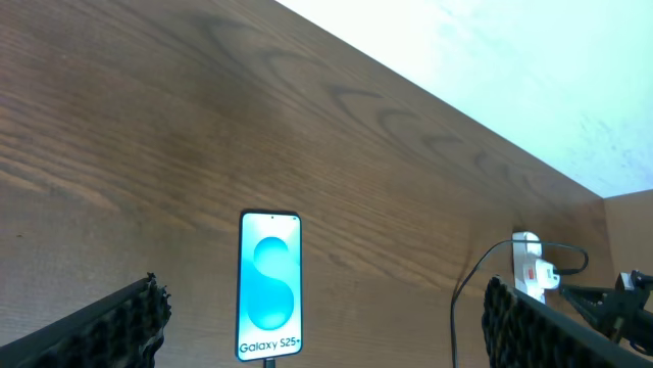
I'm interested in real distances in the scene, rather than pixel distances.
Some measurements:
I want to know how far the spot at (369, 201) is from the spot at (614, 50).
Approximately 42.3 cm
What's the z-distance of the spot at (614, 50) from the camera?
Approximately 48.3 cm
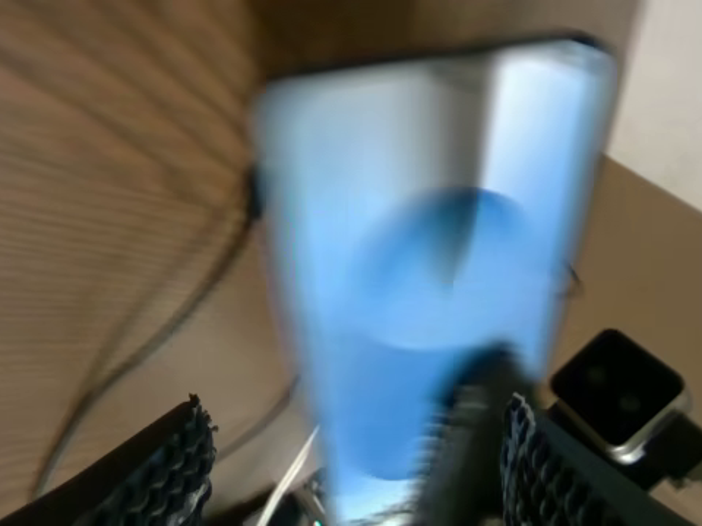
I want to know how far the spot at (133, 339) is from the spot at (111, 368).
Approximately 1.9 cm
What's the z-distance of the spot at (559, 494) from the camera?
Approximately 7.5 cm
